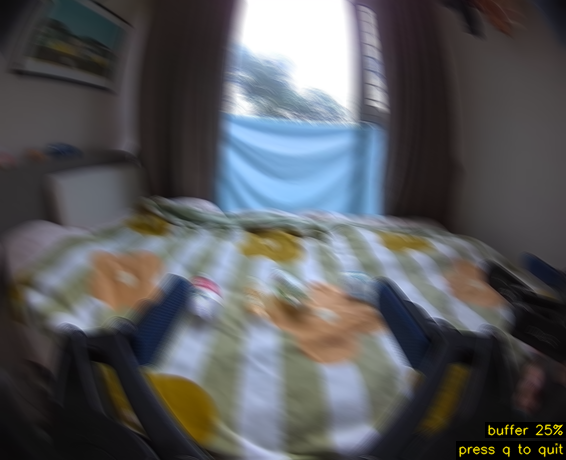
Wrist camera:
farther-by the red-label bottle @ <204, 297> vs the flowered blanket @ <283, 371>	4.7 in
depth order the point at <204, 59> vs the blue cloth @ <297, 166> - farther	the blue cloth @ <297, 166>
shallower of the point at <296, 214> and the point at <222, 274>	the point at <222, 274>
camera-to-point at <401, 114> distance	43.3 in
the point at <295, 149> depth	52.4 in
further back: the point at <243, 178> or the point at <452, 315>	the point at <243, 178>
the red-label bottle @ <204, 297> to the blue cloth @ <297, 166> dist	42.4 in
